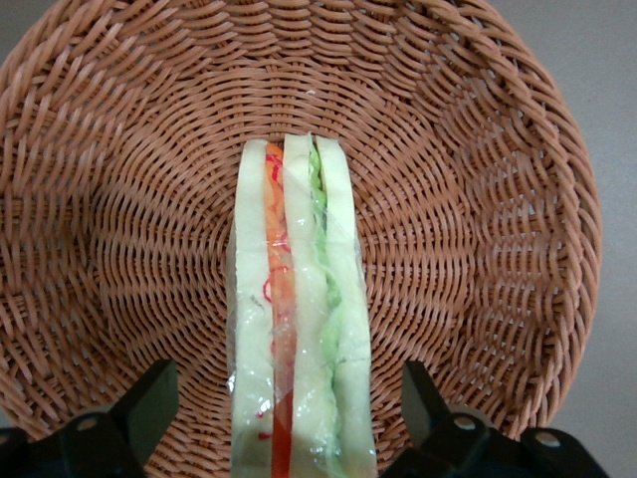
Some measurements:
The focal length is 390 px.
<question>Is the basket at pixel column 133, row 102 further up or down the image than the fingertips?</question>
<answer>Up.</answer>
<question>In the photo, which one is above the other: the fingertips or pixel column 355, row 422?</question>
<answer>The fingertips.</answer>
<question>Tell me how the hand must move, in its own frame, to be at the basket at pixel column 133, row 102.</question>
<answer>8.5 cm left; 11.9 cm up; 5.7 cm forward.</answer>
